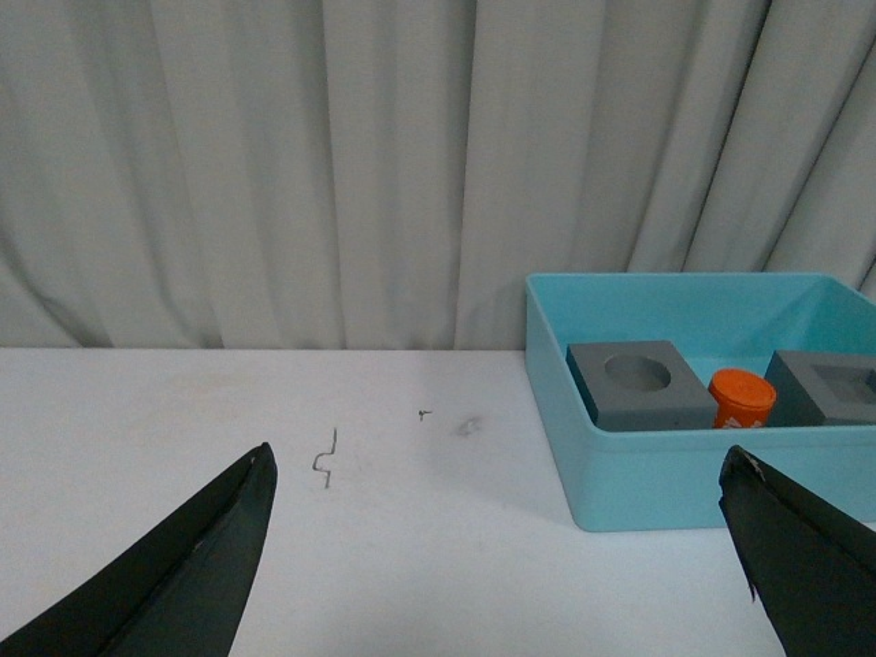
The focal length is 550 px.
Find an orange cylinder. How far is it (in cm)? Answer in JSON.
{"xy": [743, 396], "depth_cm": 40.0}
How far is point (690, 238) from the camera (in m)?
0.535
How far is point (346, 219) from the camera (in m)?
0.499
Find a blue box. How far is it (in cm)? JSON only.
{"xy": [627, 479], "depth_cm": 35.8}
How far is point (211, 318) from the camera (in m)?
0.573
